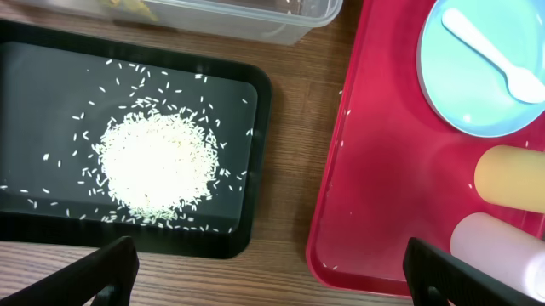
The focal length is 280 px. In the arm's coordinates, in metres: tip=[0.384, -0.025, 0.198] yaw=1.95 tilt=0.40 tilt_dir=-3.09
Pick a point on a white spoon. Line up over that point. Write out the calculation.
White spoon: at (524, 85)
Where the gripper would land: (246, 169)
Error right in the picture ≈ 0.327 m
Error up in the picture ≈ 0.098 m
Picture right, in the arm's axes = (cos(yaw), sin(yaw)) = (cos(1.95), sin(1.95)) = (-0.370, 0.929)
Picture up, in the arm's axes = (-sin(yaw), cos(yaw)) = (-0.929, -0.370)
Move = error right * picture right + error up * picture up = 0.327 * (-0.370, 0.929) + 0.098 * (-0.929, -0.370) = (-0.212, 0.268) m
Target = tip + move = (0.384, -0.025) + (-0.212, 0.268) = (0.172, 0.243) m
Length of the move = sqrt((-0.212)^2 + 0.268^2) = 0.342 m
Already lined up (within 0.02 m)? 0.342 >= 0.02, so no
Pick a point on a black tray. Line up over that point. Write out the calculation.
Black tray: at (63, 76)
Where the gripper would land: (246, 169)
Error right in the picture ≈ -0.177 m
Error up in the picture ≈ 0.093 m
Picture right, in the arm's axes = (cos(yaw), sin(yaw)) = (cos(1.95), sin(1.95)) = (-0.370, 0.929)
Picture up, in the arm's axes = (-sin(yaw), cos(yaw)) = (-0.929, -0.370)
Move = error right * picture right + error up * picture up = -0.177 * (-0.370, 0.929) + 0.093 * (-0.929, -0.370) = (-0.021, -0.199) m
Target = tip + move = (0.384, -0.025) + (-0.021, -0.199) = (0.363, -0.224) m
Length of the move = sqrt((-0.021)^2 + (-0.199)^2) = 0.200 m
Already lined up (within 0.02 m)? 0.200 >= 0.02, so no
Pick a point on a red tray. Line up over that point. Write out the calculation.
Red tray: at (398, 195)
Where the gripper would land: (246, 169)
Error right in the picture ≈ 0.179 m
Error up in the picture ≈ -0.034 m
Picture right, in the arm's axes = (cos(yaw), sin(yaw)) = (cos(1.95), sin(1.95)) = (-0.370, 0.929)
Picture up, in the arm's axes = (-sin(yaw), cos(yaw)) = (-0.929, -0.370)
Move = error right * picture right + error up * picture up = 0.179 * (-0.370, 0.929) + (-0.034) * (-0.929, -0.370) = (-0.035, 0.179) m
Target = tip + move = (0.384, -0.025) + (-0.035, 0.179) = (0.349, 0.154) m
Length of the move = sqrt((-0.035)^2 + 0.179^2) = 0.182 m
Already lined up (within 0.02 m)? 0.182 >= 0.02, so no
